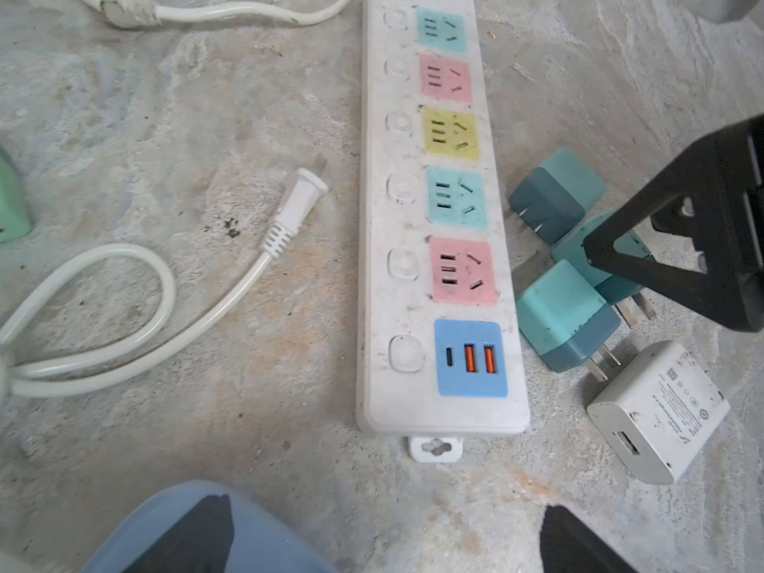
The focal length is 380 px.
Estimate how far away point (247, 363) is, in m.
0.182
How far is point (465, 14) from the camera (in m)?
0.270
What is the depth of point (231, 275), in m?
0.195
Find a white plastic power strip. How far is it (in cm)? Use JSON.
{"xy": [441, 388], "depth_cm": 17.4}
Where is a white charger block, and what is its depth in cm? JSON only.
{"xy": [658, 412], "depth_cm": 19.6}
